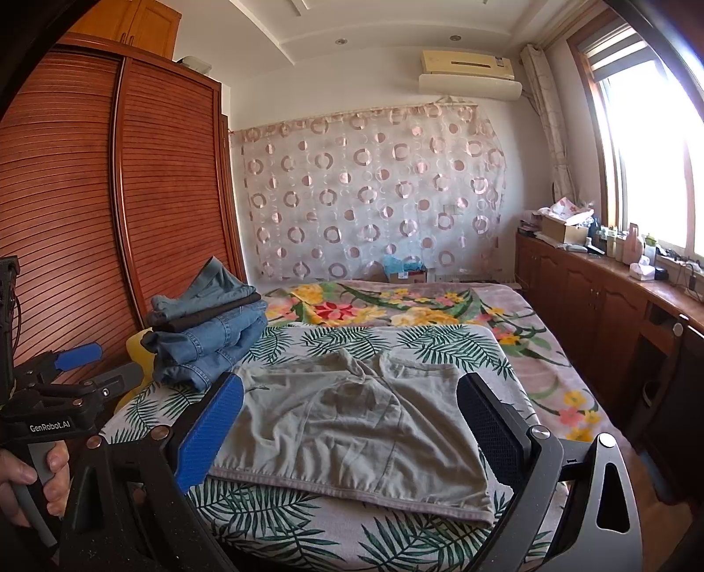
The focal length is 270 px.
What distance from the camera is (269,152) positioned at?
2113 mm

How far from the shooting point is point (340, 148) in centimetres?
202.2

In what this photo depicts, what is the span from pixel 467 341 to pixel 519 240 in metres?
1.981

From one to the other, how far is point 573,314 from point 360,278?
171.5 cm

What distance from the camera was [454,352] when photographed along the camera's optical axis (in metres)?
0.449

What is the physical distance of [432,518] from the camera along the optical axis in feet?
0.606

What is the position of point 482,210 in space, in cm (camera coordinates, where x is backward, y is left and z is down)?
(-196.2, -109.6, -74.4)

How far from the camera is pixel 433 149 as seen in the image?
1.894m

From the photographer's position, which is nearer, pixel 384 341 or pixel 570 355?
pixel 384 341

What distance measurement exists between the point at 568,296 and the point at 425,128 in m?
1.663

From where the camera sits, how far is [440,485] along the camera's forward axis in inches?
8.43

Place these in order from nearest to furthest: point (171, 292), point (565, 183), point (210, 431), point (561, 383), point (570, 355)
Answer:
point (210, 431) → point (561, 383) → point (171, 292) → point (570, 355) → point (565, 183)

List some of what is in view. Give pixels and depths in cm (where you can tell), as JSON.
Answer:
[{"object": "wall air conditioner", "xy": [469, 71]}, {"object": "louvred wooden wardrobe", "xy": [167, 185], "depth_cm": 92.9}]

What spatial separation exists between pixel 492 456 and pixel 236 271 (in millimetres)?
1630

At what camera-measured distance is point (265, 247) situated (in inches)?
95.46

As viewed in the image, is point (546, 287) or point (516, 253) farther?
point (516, 253)

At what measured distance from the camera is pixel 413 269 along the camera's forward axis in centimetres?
212.4

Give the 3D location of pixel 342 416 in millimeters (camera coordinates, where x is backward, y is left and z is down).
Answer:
(-323, 10, 146)
